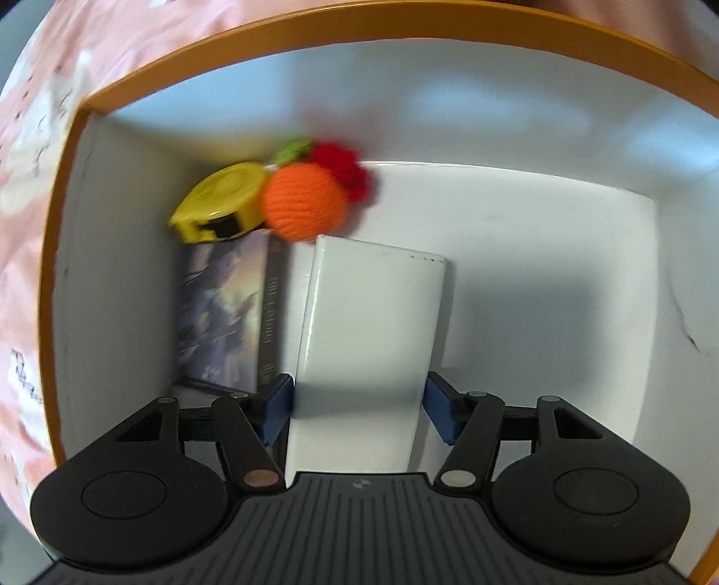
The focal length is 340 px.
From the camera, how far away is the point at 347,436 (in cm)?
12.1

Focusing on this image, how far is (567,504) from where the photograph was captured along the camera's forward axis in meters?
0.04

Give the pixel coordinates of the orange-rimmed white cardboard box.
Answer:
(314, 27)

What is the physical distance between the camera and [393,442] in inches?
4.82

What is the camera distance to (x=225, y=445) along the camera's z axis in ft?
0.23

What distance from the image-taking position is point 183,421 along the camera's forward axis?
7.8 centimetres

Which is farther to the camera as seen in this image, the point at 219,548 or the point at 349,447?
the point at 349,447

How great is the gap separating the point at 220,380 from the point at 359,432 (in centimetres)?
9.9

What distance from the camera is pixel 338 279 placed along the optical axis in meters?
0.13

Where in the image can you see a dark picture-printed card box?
(225,314)

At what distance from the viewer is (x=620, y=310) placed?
14.6 centimetres

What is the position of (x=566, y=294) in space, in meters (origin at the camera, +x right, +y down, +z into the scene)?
(0.113, -0.003, 0.156)

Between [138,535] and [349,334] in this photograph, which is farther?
[349,334]

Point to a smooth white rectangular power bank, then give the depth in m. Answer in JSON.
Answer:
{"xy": [359, 355], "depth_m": 0.125}

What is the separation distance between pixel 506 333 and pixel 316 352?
0.10 m

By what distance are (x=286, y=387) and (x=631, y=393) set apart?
191 mm

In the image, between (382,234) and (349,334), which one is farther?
(382,234)

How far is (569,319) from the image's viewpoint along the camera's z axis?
0.511 feet

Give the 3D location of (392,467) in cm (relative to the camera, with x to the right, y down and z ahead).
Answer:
(1.4, 6.8, 12.4)

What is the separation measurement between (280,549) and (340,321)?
0.297 ft
